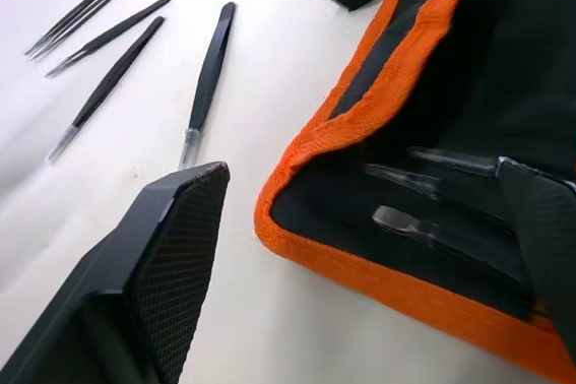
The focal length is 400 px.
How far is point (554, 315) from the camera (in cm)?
7.6
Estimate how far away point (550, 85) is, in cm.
11.8
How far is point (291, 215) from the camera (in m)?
0.122
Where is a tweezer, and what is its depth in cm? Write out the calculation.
Pixel: (114, 75)
Opposite edges: (48, 162), (160, 16)
Apparent size = sqrt((160 - 48)^2 + (162 - 16)^2) = 184 px
Physical size ≈ 11.8 cm
Depth = focal length * physical size / apparent size = 400 * 11.8 / 184 = 25.7 cm
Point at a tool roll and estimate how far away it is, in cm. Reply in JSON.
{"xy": [463, 183], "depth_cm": 10.9}
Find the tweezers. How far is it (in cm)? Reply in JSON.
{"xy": [100, 4], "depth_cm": 34.1}
